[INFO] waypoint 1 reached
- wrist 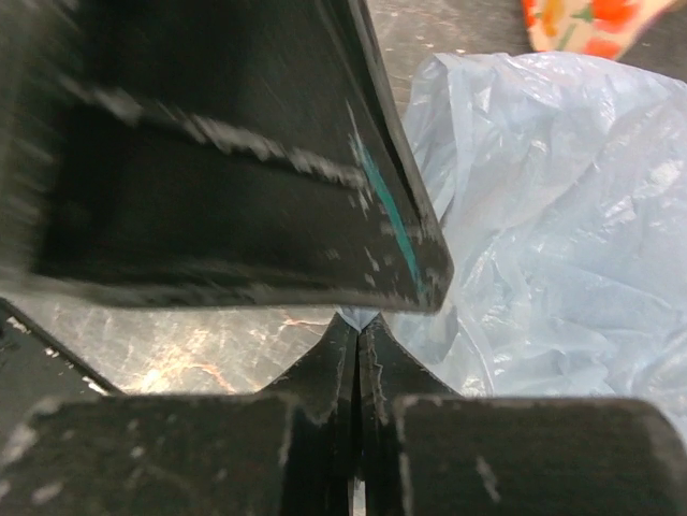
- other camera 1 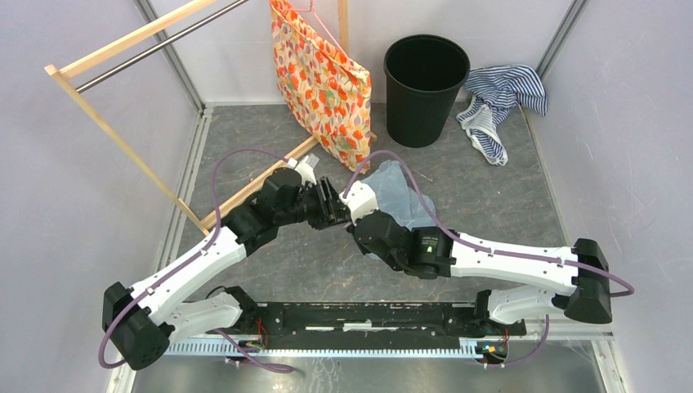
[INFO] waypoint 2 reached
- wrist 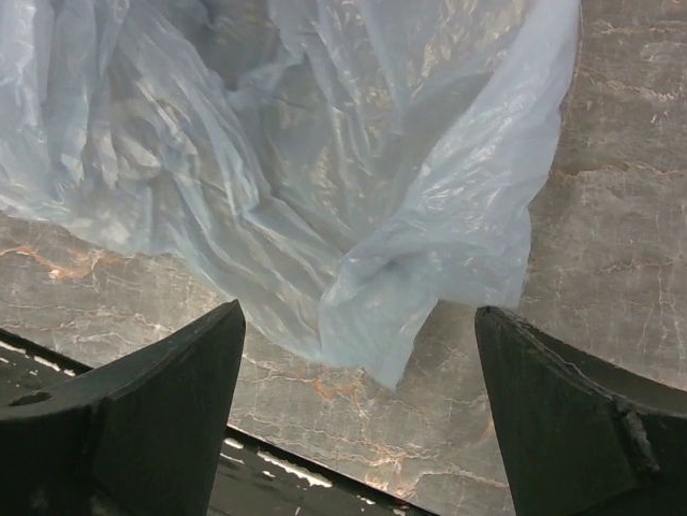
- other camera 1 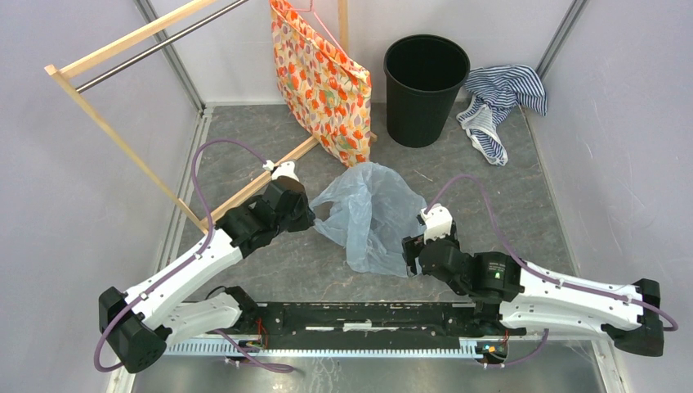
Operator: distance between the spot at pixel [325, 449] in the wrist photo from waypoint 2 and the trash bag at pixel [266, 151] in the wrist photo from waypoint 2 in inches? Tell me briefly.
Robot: ~7.0 inches
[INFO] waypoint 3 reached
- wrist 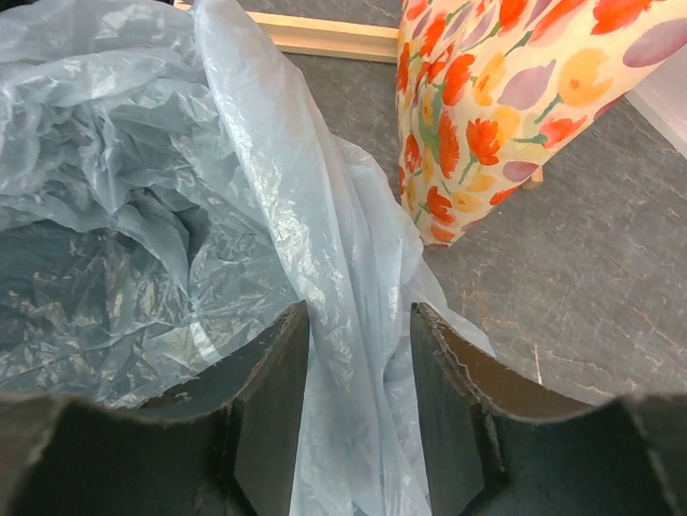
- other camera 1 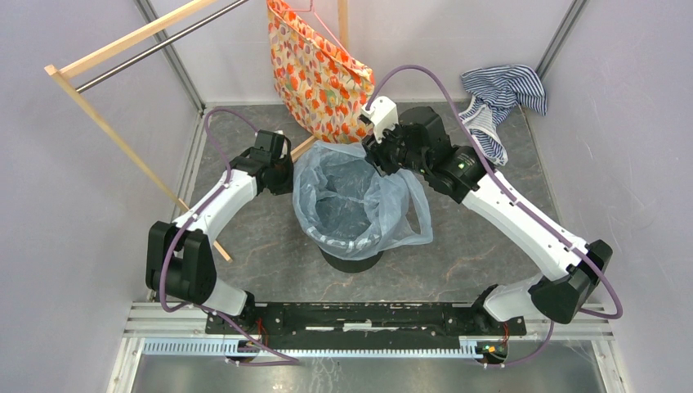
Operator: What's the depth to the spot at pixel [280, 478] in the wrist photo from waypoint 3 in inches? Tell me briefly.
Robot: It's 3.8 inches away.
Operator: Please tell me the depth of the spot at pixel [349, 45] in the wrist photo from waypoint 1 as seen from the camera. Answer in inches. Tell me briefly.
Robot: It's about 3.0 inches away.
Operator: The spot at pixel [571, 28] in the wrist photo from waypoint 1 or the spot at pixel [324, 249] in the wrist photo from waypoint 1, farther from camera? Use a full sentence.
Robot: The spot at pixel [571, 28] in the wrist photo from waypoint 1 is the more distant one.
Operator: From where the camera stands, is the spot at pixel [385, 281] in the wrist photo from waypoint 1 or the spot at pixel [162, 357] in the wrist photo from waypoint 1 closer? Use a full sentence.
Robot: The spot at pixel [385, 281] in the wrist photo from waypoint 1 is in front.
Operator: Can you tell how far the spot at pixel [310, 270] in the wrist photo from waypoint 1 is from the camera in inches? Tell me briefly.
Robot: Looks like 3.1 inches.
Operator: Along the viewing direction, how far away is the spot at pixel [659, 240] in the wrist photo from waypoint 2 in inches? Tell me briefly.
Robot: Approximately 10.3 inches.
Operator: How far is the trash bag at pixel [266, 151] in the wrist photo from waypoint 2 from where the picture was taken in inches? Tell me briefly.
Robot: Its depth is about 11.0 inches.
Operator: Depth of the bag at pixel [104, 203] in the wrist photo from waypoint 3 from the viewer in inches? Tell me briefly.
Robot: Somewhere near 7.9 inches.
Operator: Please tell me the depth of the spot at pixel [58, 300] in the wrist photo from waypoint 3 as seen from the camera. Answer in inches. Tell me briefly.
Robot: Its depth is about 9.9 inches.
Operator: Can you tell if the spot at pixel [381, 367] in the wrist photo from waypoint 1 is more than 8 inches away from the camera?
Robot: nope
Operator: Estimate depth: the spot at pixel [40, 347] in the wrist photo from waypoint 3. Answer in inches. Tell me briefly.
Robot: Depth: 9.6 inches.
